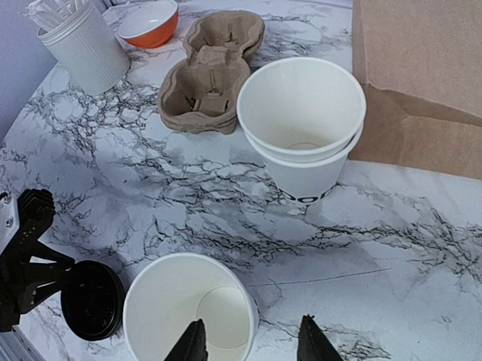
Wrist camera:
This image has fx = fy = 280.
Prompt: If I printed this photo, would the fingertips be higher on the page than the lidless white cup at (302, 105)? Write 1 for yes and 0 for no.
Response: 0

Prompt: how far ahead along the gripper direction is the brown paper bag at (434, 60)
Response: 16 centimetres

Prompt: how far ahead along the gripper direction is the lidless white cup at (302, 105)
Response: 18 centimetres

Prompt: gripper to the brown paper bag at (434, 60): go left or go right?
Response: right

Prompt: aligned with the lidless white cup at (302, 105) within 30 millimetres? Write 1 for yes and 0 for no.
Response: 0

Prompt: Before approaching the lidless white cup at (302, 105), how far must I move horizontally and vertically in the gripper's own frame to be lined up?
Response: right: 5 centimetres, up: 5 centimetres

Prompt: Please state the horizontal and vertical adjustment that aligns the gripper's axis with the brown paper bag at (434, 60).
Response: right: 17 centimetres, up: 11 centimetres

